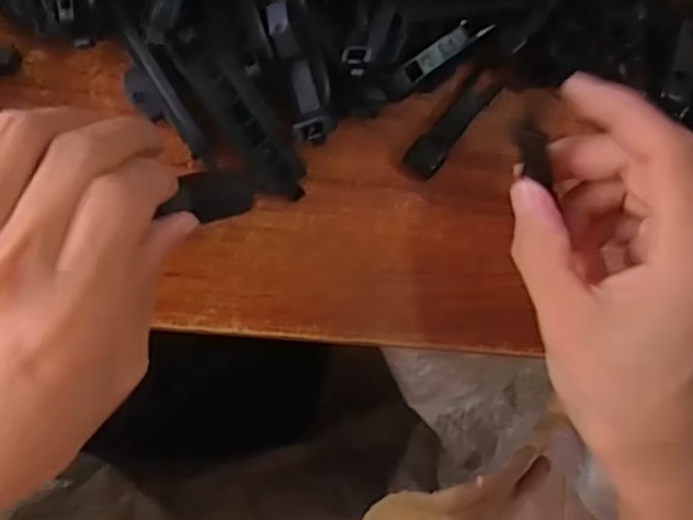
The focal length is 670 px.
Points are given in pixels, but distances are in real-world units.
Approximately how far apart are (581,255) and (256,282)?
12.7 cm

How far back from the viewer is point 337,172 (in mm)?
273

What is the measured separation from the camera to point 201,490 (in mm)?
446

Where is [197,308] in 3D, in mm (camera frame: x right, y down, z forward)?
(-57, 19, 258)

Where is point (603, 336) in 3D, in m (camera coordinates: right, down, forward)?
(0.083, 0.025, 0.218)

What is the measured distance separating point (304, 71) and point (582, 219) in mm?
118

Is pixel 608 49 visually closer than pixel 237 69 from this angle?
No

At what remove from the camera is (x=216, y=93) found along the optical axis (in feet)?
0.794

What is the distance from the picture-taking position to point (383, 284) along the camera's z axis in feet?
0.888

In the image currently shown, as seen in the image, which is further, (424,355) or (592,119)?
(424,355)

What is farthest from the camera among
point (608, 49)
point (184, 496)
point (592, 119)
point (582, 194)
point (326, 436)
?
point (326, 436)

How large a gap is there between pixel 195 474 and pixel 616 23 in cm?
37.1

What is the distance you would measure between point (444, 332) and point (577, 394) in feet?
0.200

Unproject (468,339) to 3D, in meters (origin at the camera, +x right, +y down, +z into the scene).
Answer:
(0.050, 0.032, 0.274)

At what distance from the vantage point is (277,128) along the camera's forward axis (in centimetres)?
25.5

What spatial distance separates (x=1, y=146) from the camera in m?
0.185

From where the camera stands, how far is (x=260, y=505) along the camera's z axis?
1.475 ft

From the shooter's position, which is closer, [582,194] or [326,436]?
[582,194]

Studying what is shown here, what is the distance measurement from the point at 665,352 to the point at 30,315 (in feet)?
0.602

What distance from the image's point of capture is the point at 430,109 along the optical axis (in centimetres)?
28.0

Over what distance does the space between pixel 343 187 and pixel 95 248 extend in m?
0.117

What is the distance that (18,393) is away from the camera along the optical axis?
0.585 ft

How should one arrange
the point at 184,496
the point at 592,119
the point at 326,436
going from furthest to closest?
the point at 326,436 > the point at 184,496 > the point at 592,119
